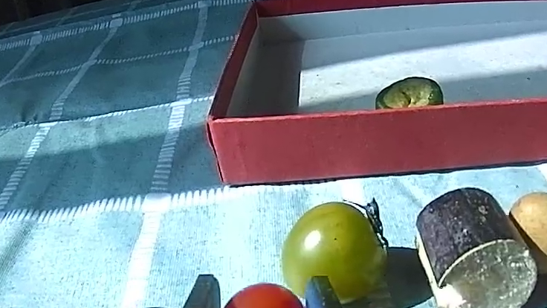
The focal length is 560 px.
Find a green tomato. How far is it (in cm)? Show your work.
Location: (336, 243)
Edge pixels: (283, 243), (386, 258)
Span in pixels = √((386 − 283)² + (258 − 243)²) = 104 px
Actual span ≈ 3.3 cm
Distance from the camera = focal length × actual span / span in pixels = 560 × 3.3 / 104 = 17.8 cm
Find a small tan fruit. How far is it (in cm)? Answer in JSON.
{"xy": [546, 222], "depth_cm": 16.8}
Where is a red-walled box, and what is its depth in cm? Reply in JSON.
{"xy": [538, 65], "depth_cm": 31.5}
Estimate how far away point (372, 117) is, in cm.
22.6
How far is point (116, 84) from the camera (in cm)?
38.8
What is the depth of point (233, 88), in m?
0.294
